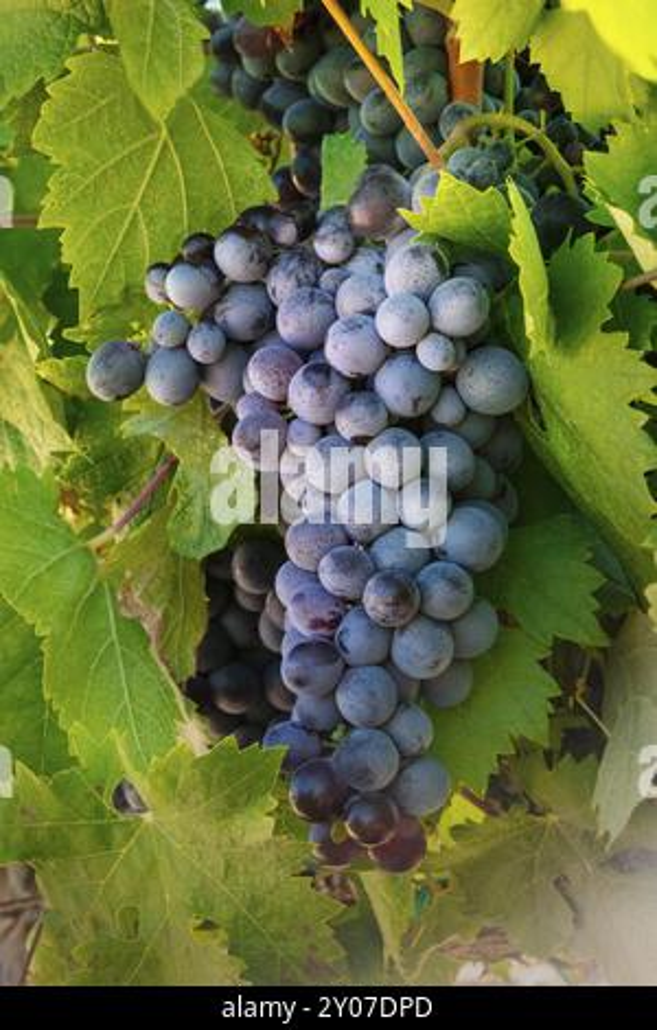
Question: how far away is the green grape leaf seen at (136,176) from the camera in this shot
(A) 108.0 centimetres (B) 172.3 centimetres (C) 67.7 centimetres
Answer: (C)

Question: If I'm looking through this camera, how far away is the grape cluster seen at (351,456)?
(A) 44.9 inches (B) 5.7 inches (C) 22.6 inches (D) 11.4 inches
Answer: (C)

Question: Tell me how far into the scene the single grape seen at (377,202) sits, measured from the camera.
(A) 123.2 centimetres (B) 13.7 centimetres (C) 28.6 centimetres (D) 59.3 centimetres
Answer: (D)

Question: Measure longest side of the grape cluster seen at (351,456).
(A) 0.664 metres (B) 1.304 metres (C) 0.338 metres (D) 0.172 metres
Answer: (D)

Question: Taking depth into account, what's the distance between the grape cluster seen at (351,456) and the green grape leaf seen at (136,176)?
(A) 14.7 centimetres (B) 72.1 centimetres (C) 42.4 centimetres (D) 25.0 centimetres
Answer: (A)

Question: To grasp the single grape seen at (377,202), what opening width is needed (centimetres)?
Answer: 1.4 centimetres.

